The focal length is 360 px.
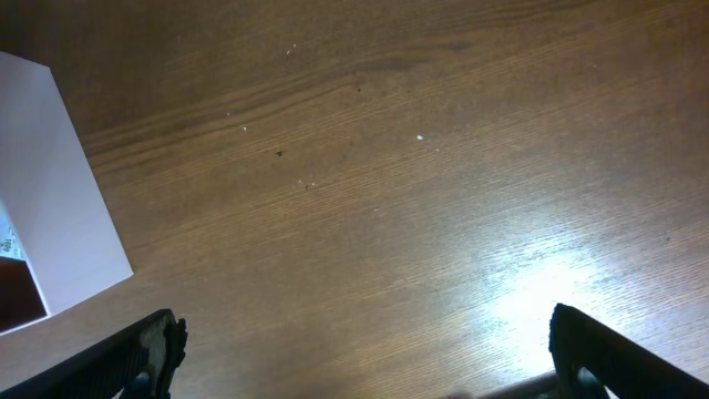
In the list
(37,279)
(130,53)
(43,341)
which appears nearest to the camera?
(37,279)

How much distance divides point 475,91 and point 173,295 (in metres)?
0.324

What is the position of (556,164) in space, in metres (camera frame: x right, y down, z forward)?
(0.183, -0.030, 0.319)

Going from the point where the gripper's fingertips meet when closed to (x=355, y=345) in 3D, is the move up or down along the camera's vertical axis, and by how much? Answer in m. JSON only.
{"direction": "down", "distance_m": 0.100}

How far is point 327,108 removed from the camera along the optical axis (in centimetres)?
31.0

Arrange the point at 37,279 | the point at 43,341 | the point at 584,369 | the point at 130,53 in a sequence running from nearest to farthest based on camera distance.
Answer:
the point at 584,369, the point at 37,279, the point at 130,53, the point at 43,341

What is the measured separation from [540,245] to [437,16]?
22.3 centimetres

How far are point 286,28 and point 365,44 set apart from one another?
2.68 inches

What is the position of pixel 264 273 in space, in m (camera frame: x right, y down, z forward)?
(-0.078, 0.067, 0.322)

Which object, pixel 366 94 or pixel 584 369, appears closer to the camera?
pixel 584 369

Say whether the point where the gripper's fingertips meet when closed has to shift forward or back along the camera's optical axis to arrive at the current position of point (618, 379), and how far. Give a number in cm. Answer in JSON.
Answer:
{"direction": "back", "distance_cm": 2.6}

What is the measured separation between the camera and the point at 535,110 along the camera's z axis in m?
0.314

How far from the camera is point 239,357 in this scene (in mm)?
329

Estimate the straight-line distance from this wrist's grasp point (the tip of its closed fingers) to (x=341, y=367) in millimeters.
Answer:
267

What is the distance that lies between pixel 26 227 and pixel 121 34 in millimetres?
173

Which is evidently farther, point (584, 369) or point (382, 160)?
point (382, 160)

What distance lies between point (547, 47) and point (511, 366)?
291 millimetres

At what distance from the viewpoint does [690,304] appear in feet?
1.098

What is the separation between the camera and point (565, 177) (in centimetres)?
32.1

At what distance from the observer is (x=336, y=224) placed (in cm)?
32.0

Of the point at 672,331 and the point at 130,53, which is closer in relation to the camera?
the point at 130,53

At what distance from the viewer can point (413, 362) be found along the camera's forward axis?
1.094ft

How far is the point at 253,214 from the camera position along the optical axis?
1.040 ft

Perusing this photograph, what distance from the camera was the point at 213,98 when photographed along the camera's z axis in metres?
0.307

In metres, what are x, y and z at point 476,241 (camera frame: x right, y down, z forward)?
(0.113, 0.038, 0.324)

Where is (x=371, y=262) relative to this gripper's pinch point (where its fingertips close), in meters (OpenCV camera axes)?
(0.018, 0.022, 0.229)

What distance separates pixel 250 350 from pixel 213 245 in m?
0.103
